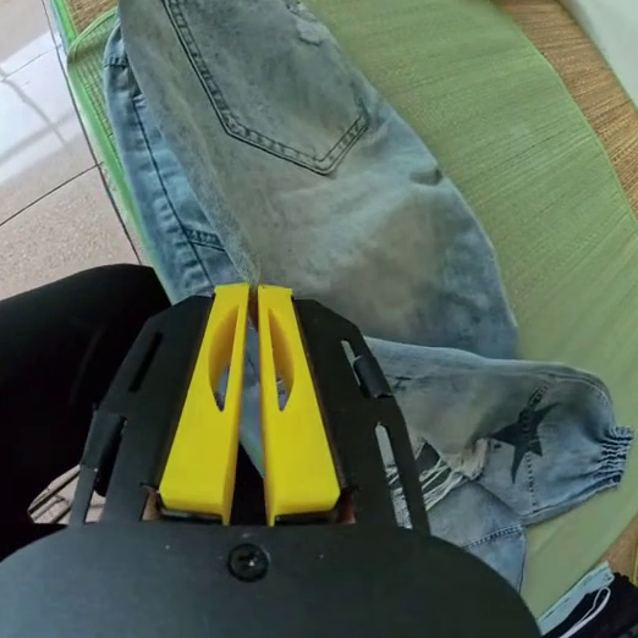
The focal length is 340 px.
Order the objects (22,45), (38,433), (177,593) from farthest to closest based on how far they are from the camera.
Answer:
(22,45)
(38,433)
(177,593)

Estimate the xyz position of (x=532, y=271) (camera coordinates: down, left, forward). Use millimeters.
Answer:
(-57, -288, 419)

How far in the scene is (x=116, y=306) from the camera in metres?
0.30

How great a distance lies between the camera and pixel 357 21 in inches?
15.09

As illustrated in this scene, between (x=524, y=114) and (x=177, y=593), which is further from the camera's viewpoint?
(x=524, y=114)

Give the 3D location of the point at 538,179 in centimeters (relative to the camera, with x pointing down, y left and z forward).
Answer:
(-19.3, -32.9, 43.1)

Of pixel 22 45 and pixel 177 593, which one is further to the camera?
pixel 22 45

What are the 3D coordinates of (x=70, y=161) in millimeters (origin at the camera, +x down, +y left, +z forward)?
(-452, 698, 745)

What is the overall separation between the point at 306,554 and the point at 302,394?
38 mm

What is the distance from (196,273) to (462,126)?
394mm

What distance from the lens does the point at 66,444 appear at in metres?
0.27

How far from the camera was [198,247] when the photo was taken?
310 mm

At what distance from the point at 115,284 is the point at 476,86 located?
0.56 meters

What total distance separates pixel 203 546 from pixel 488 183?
0.48 m

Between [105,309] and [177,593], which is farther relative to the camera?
[105,309]

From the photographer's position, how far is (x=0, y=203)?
69.4cm

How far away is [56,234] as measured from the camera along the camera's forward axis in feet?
2.40

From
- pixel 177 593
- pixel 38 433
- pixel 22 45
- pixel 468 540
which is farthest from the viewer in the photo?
pixel 22 45

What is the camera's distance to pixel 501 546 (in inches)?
15.36

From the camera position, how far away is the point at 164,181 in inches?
11.91

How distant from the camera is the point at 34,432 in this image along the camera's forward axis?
0.779ft

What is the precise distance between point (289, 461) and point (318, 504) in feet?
0.04

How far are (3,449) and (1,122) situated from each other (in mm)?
1204
